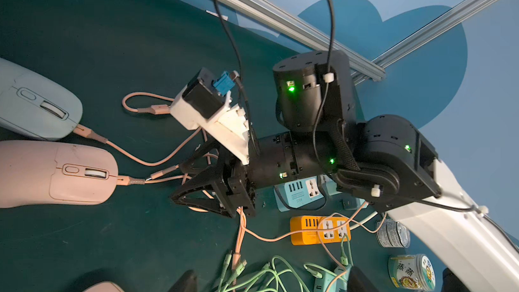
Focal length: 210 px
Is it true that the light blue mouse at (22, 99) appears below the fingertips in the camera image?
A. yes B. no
B

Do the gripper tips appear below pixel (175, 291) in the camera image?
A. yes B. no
B

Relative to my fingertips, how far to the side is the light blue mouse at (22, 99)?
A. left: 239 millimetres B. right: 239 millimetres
A

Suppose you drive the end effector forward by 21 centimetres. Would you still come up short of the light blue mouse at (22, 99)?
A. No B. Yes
A

